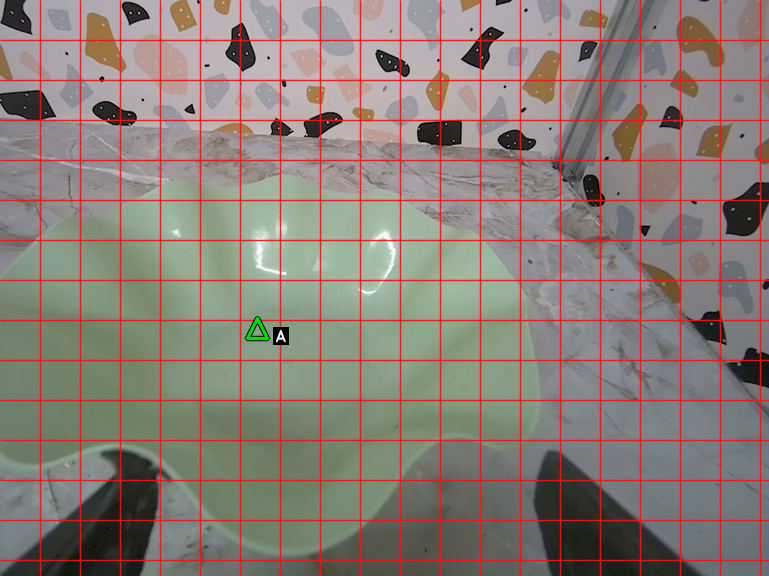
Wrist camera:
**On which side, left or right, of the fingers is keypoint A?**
Left.

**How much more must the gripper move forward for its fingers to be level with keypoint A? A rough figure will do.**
Roughly 129 millimetres.

